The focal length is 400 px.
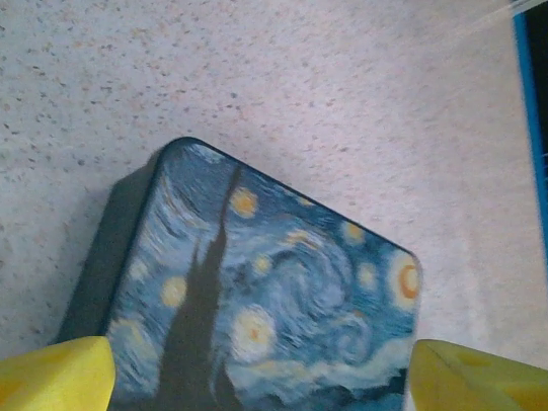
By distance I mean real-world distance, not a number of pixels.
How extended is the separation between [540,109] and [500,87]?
0.142m

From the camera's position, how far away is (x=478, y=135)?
0.479m

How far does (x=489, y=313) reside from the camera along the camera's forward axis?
0.445 m

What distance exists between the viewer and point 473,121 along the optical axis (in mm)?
476

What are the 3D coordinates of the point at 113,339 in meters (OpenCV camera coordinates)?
(-0.054, 0.045, 0.129)

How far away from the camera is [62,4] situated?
0.202 metres

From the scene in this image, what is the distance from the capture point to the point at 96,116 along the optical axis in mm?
206

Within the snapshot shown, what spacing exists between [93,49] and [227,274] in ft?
0.481

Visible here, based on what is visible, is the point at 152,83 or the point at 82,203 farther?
the point at 152,83

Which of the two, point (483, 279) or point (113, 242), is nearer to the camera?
point (113, 242)

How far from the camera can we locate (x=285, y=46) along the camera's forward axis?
0.981ft

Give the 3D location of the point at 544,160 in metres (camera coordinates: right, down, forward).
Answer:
(0.414, -0.069, 0.621)

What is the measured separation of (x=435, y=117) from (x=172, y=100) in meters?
0.296

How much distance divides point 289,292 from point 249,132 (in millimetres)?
129

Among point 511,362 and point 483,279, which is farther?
point 483,279

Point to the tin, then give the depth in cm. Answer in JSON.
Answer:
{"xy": [265, 307], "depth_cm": 16.8}

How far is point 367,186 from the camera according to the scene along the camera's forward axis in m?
0.338

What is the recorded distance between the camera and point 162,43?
0.774ft
